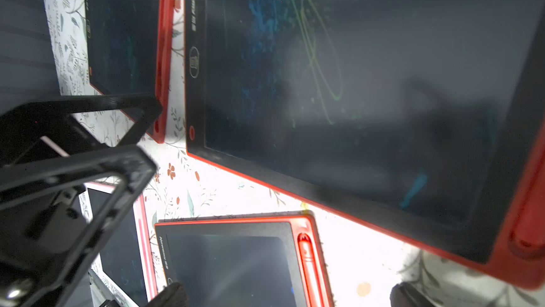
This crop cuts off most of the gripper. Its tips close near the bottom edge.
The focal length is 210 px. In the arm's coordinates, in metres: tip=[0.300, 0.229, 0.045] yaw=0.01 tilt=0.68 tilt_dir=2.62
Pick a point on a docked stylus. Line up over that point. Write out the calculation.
Docked stylus: at (307, 269)
Spot straight below the gripper: (328, 259)
Error right in the picture ≈ -0.012 m
Error up in the picture ≈ -0.008 m
Picture right, in the arm's axes = (cos(yaw), sin(yaw)) = (cos(0.01), sin(0.01)) = (1.000, 0.010)
Picture up, in the arm's axes = (-sin(yaw), cos(yaw)) = (-0.010, 1.000)
Move = error right · picture right + error up · picture up = -0.012 · (1.000, 0.010) + (-0.008) · (-0.010, 1.000) = (-0.012, -0.008) m
Target = tip + move = (0.300, 0.229) + (-0.012, -0.008) = (0.288, 0.221) m
Length of the move = √((-0.012)² + (-0.008)²) = 0.014 m
Lined up before the move (within 0.02 m)? 0.014 < 0.02, so yes
